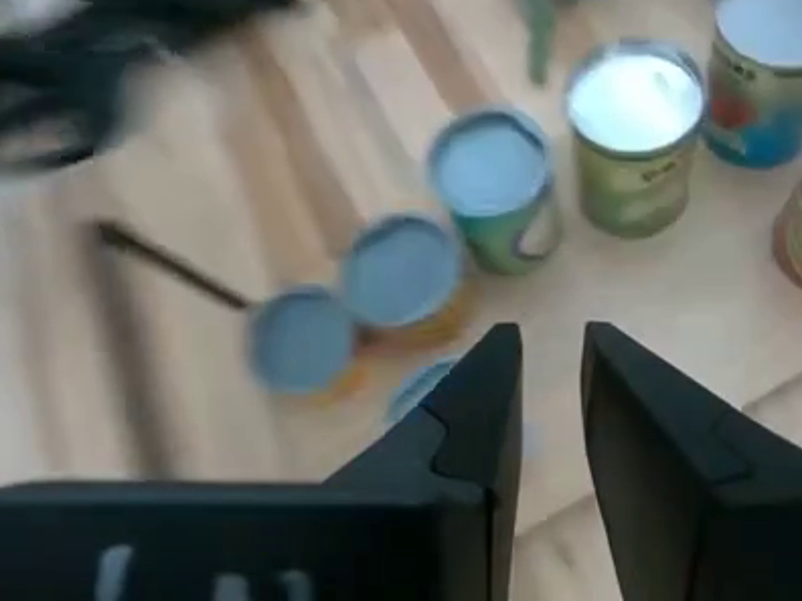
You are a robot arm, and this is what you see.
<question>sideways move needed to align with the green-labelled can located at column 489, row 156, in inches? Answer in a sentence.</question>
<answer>In the left-right direction, the green-labelled can located at column 489, row 156 is displaced from the claw by 0.5 in to the left.</answer>
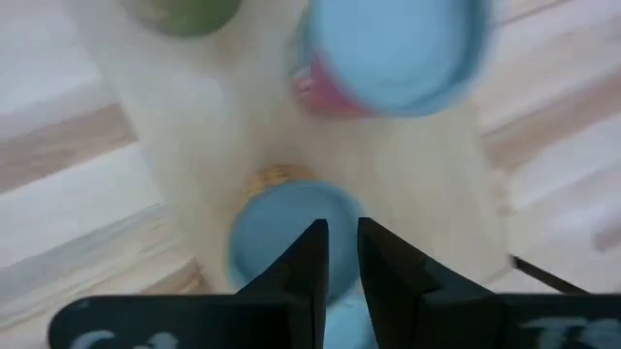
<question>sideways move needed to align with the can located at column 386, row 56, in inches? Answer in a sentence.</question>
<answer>In the left-right direction, the can located at column 386, row 56 is displaced from the claw by 0.6 in to the right.</answer>
